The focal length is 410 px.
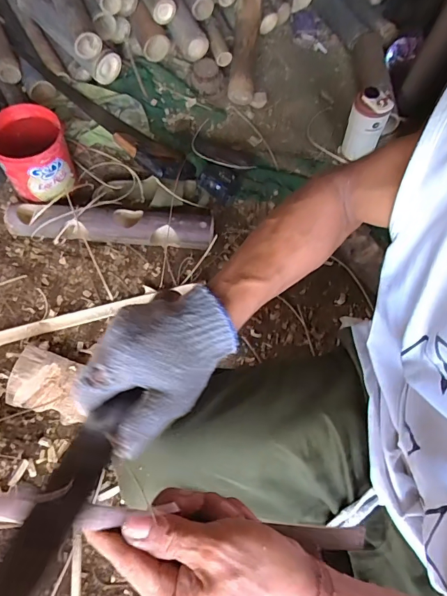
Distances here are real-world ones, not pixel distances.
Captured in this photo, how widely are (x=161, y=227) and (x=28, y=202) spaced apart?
0.30m

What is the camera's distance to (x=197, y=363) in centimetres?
34.1

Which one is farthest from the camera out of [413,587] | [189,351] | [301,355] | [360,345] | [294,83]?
[294,83]

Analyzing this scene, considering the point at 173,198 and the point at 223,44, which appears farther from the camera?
the point at 223,44

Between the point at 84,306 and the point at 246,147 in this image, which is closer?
the point at 84,306

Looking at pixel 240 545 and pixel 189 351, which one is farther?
pixel 189 351

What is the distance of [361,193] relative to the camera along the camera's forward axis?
38.6cm

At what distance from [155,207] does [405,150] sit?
1.928 feet

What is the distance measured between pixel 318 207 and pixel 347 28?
989mm

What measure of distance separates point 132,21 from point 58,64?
0.656 feet

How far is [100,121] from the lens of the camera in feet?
3.00

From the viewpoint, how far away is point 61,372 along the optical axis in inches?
28.92

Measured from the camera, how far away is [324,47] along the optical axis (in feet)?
3.73

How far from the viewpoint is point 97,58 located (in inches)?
36.37

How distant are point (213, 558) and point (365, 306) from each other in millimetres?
695

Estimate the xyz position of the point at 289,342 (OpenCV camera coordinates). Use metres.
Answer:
(0.130, 0.087, 0.814)

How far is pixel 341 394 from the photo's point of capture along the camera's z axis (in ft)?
1.54

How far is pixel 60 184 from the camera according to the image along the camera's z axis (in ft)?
2.80

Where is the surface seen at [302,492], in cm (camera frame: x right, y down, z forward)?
(9.2, 22.6, 48.1)

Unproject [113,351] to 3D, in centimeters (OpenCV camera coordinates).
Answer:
(-8.4, 4.1, 31.7)

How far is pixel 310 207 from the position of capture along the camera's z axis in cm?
41.0

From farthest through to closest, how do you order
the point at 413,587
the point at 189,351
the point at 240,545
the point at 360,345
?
the point at 360,345 → the point at 413,587 → the point at 189,351 → the point at 240,545

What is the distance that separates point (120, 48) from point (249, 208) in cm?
53.3
